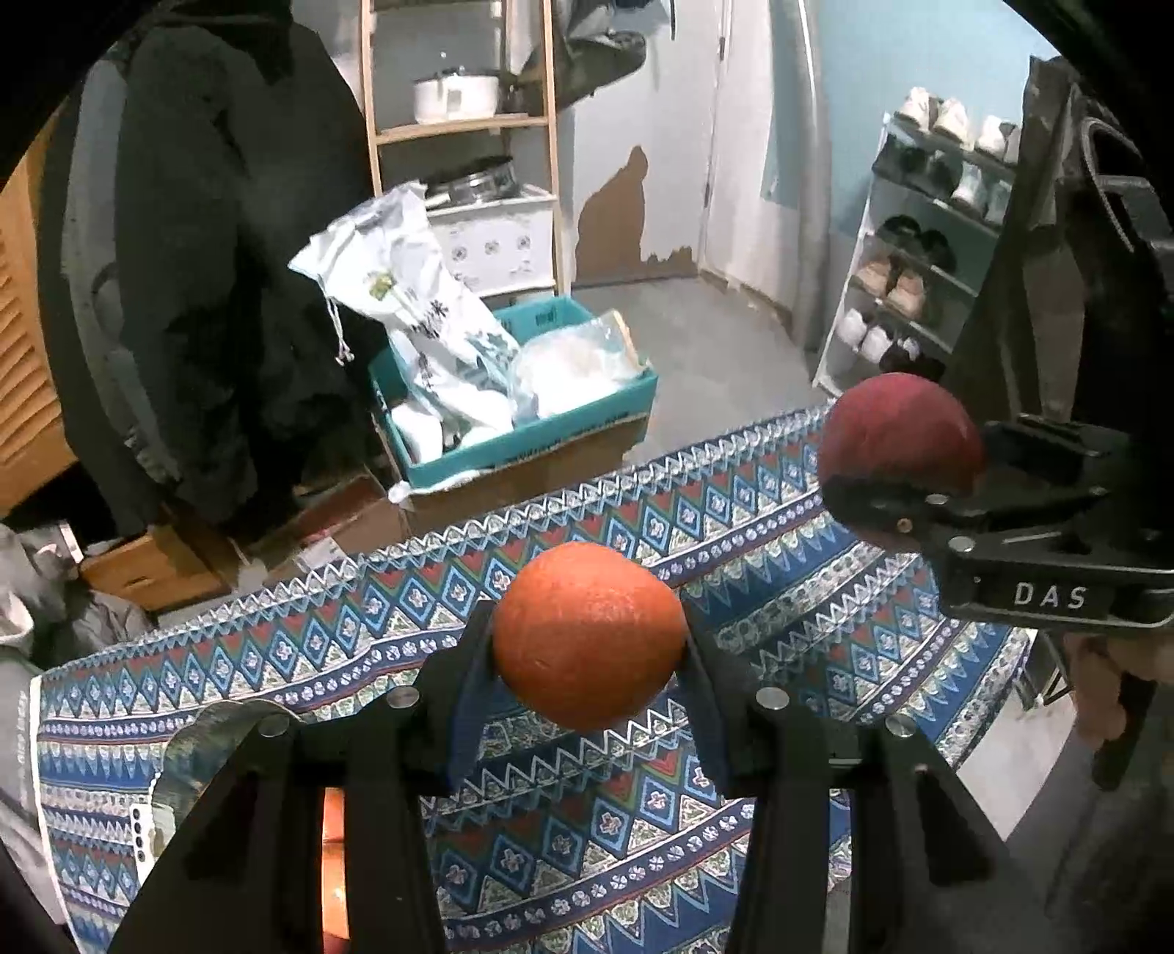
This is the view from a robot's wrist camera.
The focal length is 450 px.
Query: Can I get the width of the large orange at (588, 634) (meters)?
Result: Around 0.041 m, I'd say.
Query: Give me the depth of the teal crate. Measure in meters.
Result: 0.701 m or so.
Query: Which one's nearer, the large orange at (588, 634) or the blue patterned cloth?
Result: It's the large orange.
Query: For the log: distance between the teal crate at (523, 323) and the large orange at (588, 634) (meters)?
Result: My estimate is 0.695 m.
